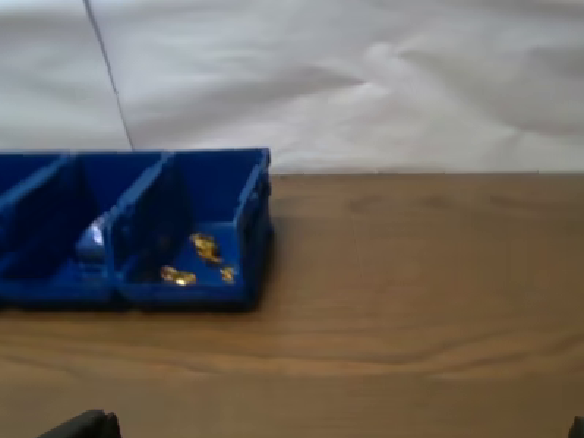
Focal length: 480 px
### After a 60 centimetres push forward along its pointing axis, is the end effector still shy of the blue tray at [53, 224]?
no

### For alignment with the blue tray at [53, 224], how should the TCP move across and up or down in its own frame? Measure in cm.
left by 27.3, down by 9.6

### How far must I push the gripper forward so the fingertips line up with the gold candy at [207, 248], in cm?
32.8

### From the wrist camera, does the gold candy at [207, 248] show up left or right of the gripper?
left

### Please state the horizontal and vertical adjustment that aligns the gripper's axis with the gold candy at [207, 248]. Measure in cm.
left by 13.9, down by 12.3

